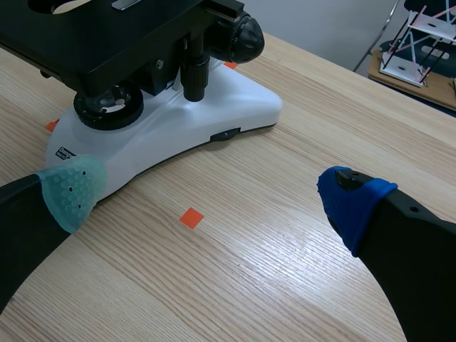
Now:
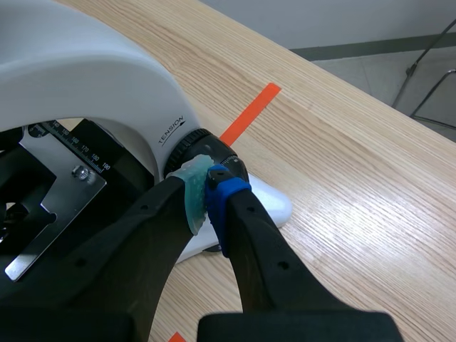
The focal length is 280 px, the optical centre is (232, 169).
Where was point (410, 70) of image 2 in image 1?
hidden
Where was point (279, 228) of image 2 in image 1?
[270, 131]
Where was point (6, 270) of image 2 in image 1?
[110, 3]
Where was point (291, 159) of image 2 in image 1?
[270, 90]
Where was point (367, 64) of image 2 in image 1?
hidden
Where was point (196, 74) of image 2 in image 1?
hidden
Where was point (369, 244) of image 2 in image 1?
[340, 141]
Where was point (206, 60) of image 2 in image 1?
hidden
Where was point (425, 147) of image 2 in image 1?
[365, 87]
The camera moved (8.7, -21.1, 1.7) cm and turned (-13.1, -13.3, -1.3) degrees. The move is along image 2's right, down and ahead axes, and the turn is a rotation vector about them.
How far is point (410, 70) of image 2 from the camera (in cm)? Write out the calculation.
In image 1: hidden, so can't triangulate
Estimated depth ~ 128.8 cm
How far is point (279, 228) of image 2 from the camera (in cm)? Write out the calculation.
In image 1: (270, 131)
Lens distortion: small
With the camera's turn undone = (270, 131) rotated by (13.1, 13.3, 1.3) degrees = (346, 59)
Parallax in y = 59 - 228 = -169 px
Pixels from centre = 59 - 169 = -110 px
Depth = (focal length * move down - pixels from centre * move ahead) / parallax = (280 * (-21.1) - (-110) * 1.7) / (-169) = (-5908 - (-187)) / (-169) = -5721 / (-169) = 33.9 cm
